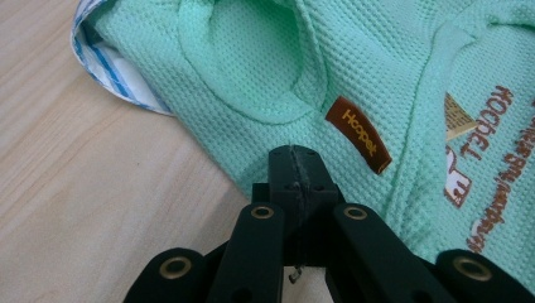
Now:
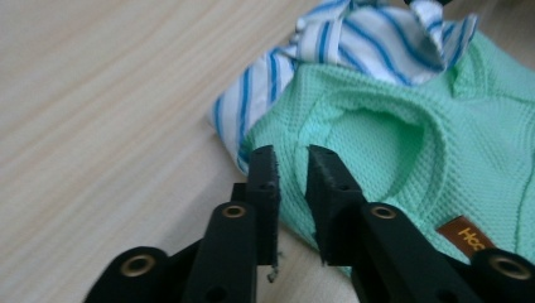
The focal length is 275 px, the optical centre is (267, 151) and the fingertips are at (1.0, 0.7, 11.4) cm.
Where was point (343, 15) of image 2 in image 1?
out of view
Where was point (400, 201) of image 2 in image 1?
[297, 93]
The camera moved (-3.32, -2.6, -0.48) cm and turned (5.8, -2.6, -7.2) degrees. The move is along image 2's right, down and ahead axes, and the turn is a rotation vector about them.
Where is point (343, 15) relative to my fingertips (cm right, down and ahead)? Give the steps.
Same point in image 1: out of view, so can't triangulate
Estimated depth ≈ 14.1 cm
Right of the camera = (x − centre x) × depth / focal length = (343 − 267) × 14.1 / 275 = 3.9 cm
Down from the camera = (y − centre y) × depth / focal length = (15 − 151) × 14.1 / 275 = -7.0 cm
Offset = (right, down, depth) − fingertips = (3.9, -7.0, 14.1) − (1.0, 0.7, 11.4) = (2.9, -7.7, 2.7) cm
Is that point where the fingertips would close? no
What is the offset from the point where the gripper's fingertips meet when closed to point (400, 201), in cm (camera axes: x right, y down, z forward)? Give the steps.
Same point in image 1: (297, 93)
Lens distortion: small
Without the rotation = (297, 93) rotated by (-5.8, 2.6, 7.2) degrees = (314, 126)
Disparity in x = 314 − 400 = -86 px
Pixels from centre = 314 − 267 = 47 px
Depth = (focal length × move right − pixels from centre × move ahead) / disparity = (275 × (-3.32) − 47 × (-0.48)) / (-86) = (-913 − (-22.56)) / (-86) = -890.44 / (-86) = 10.4 cm
Right of the camera = (x − centre x) × depth / focal length = (400 − 267) × 10.4 / 275 = 5.0 cm
Down from the camera = (y − centre y) × depth / focal length = (201 − 151) × 10.4 / 275 = 1.9 cm
Offset = (right, down, depth) − fingertips = (5.0, 1.9, 10.4) − (1.0, 0.7, 11.4) = (4.0, 1.2, -1.0) cm
Is that point where the fingertips would close? maybe
